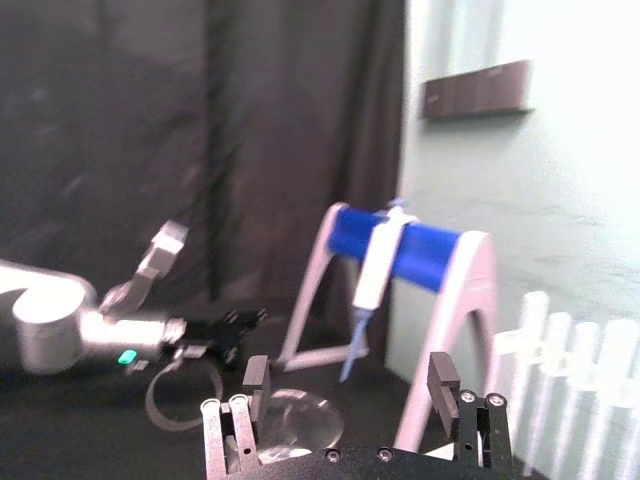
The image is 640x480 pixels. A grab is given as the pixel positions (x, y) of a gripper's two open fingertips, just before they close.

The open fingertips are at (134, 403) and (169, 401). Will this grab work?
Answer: Yes

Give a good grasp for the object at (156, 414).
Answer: [[139, 391], [174, 400]]

